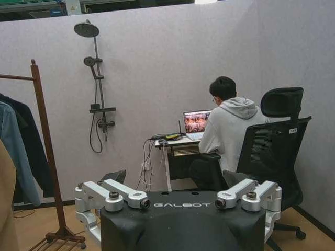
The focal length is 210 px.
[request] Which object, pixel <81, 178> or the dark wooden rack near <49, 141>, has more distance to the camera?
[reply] pixel <81, 178>
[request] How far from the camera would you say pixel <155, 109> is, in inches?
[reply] 92.7 in
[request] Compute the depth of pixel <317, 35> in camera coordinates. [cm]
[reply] 146.6 cm
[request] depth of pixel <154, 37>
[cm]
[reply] 226.9 cm
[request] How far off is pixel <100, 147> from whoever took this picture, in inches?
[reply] 94.1 in
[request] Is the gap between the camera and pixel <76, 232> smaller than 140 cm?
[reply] no
